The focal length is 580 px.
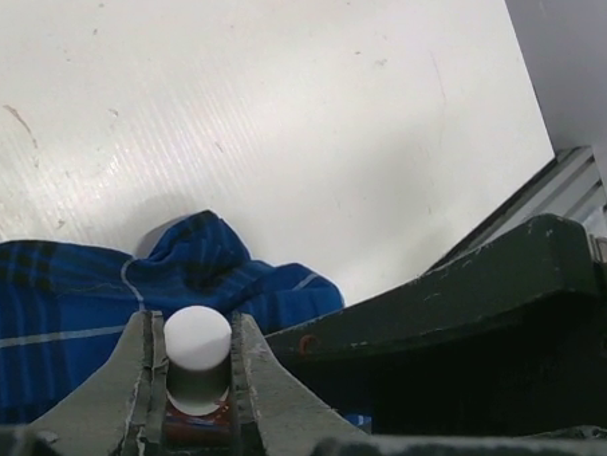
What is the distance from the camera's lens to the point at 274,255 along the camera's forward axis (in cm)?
39.6

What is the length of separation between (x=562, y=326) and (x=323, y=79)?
1.075ft

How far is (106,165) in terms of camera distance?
32.1 cm

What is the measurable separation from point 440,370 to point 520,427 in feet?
0.08

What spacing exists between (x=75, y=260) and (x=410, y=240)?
0.29 meters

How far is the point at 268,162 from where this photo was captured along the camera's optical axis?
0.40 metres

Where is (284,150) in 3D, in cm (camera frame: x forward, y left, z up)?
(41.0, 1.5, 5.3)

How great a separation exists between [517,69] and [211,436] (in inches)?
21.93

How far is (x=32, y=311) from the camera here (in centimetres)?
24.8

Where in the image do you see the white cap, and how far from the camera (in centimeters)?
(197, 331), 12.4 centimeters

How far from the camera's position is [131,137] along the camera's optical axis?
0.33 m

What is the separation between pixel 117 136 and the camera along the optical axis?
327 millimetres

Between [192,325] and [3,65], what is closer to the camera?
[192,325]

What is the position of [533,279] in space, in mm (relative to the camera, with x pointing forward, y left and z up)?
(137, -50, -12)

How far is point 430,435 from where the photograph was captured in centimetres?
16.6

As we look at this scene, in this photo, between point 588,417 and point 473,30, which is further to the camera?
point 473,30

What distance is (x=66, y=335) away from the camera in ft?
0.84
